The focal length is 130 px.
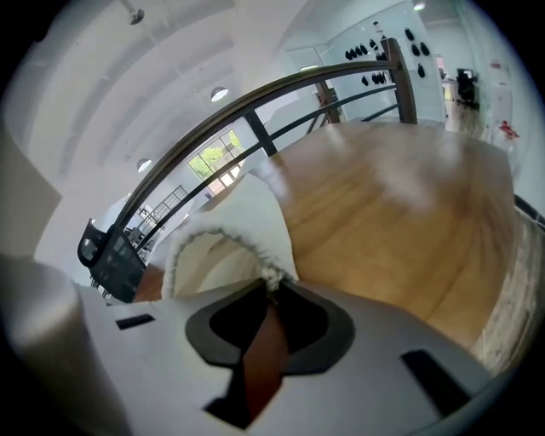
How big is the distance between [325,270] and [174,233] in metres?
0.581

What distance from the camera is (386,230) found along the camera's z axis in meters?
0.094

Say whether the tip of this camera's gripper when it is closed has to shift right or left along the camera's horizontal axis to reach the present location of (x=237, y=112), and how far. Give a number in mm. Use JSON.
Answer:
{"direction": "left", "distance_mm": 150}

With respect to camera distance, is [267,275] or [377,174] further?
[377,174]

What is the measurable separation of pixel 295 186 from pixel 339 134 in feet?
0.806

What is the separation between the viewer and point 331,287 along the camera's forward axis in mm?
90

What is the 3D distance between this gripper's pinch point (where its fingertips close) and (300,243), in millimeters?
52

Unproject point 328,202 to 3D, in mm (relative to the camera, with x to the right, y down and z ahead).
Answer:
(72, -16, 158)

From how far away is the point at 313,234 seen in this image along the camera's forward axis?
13.5 centimetres

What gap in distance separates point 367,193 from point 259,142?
58.4cm

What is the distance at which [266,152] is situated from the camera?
0.611 metres

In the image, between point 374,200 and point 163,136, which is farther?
point 163,136

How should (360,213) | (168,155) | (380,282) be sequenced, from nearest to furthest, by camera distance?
(380,282)
(360,213)
(168,155)

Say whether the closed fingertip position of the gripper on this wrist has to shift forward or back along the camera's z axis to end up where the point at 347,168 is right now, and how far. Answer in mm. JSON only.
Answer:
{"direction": "forward", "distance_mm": 78}

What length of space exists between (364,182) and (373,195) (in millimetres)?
29

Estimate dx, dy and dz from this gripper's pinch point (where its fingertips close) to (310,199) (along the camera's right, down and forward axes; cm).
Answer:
(6.2, -7.5, 7.2)

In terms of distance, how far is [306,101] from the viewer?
1.739m

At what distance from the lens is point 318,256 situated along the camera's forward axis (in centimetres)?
11.5

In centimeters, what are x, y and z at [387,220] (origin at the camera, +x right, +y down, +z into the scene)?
(11.1, 0.6, 9.8)

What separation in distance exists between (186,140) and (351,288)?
2.303ft

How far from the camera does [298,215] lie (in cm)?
16.9

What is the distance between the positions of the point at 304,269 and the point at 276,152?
24.76 inches

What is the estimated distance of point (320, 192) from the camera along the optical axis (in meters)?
0.178

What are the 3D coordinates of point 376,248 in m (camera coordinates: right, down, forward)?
(0.089, 0.029, 0.090)

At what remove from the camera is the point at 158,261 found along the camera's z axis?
0.349 metres

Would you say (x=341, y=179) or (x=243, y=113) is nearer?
(x=341, y=179)

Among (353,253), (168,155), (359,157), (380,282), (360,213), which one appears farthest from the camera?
(168,155)
